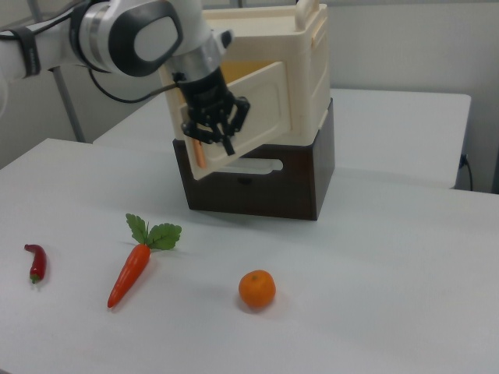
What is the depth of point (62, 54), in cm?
67.3
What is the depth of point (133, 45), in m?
0.612
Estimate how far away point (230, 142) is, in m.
0.856
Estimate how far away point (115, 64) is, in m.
0.627
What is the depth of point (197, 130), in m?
0.832
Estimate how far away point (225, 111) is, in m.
0.806
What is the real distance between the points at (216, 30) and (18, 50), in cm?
29.7
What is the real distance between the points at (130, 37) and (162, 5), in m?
0.069
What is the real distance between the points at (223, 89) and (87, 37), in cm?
22.5
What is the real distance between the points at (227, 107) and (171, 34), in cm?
19.4
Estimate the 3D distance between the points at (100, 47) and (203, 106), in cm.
19.5
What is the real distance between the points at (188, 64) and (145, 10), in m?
0.112
